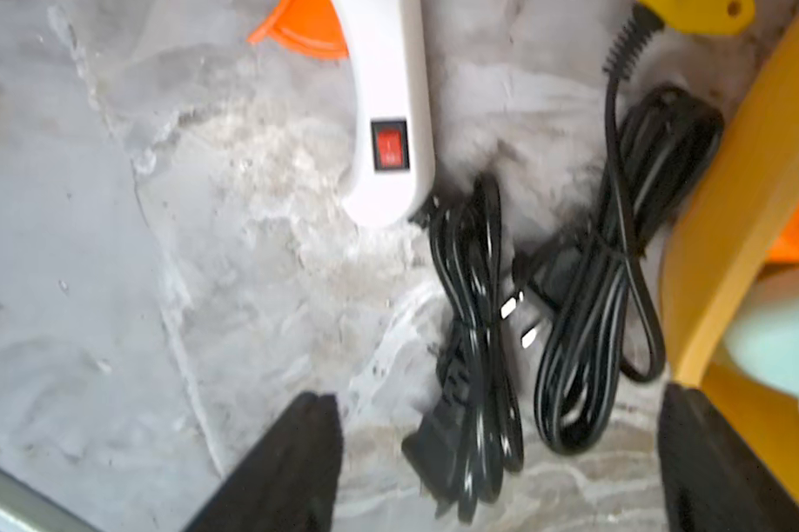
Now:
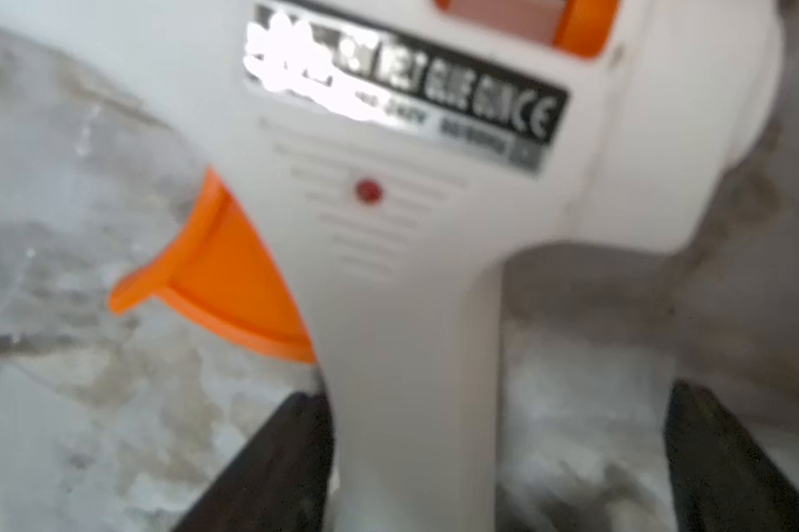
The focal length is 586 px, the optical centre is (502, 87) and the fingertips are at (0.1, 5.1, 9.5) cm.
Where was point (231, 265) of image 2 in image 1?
[305, 7]
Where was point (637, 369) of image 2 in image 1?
[502, 77]
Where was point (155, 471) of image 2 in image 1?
[263, 191]
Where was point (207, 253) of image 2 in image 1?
[294, 3]
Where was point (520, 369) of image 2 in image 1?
[447, 83]
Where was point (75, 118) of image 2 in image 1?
out of view
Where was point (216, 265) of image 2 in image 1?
[298, 9]
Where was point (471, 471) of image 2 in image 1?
[414, 92]
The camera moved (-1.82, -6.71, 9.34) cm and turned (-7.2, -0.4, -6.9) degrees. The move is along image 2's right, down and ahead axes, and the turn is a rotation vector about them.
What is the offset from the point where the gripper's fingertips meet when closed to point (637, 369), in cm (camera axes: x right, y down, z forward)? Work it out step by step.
Match in image 1: (502, 77)
Lens distortion: small
With the camera's turn undone = (502, 77) rotated by (7.2, 0.4, 6.9) degrees = (512, 3)
Parallax in y = 3 - 369 = -366 px
Pixels from centre = 3 - 87 = -84 px
Depth = (focal length × move down - pixels from centre × move ahead) / parallax = (586 × (-6.71) - (-84) × 9.34) / (-366) = (-3932.06 - (-784.56)) / (-366) = -3147.5 / (-366) = 8.6 cm
Right of the camera ≈ 2.0 cm
Down from the camera ≈ 3.9 cm
From the fingertips = (right, down, depth) - fingertips = (2.0, 3.9, 8.6) - (0.1, 5.1, 9.5) = (1.9, -1.2, -0.9) cm
Between the fingers? maybe
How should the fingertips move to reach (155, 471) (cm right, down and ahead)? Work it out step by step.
Match in image 1: (263, 191)
Lens distortion: small
With the camera's turn undone = (263, 191) rotated by (7.2, 0.4, 6.9) degrees = (264, 88)
Parallax in y = 88 - 471 = -383 px
Pixels from centre = 88 - 87 = 1 px
Depth = (focal length × move down - pixels from centre × move ahead) / parallax = (586 × (-6.71) - 1 × 9.34) / (-383) = (-3932.06 - 9.34) / (-383) = -3941.4 / (-383) = 10.3 cm
Right of the camera ≈ -6.1 cm
Down from the camera ≈ 6.3 cm
From the fingertips = (right, down, depth) - fingertips = (-6.1, 6.3, 10.3) - (0.1, 5.1, 9.5) = (-6.2, 1.2, 0.8) cm
Between the fingers? no
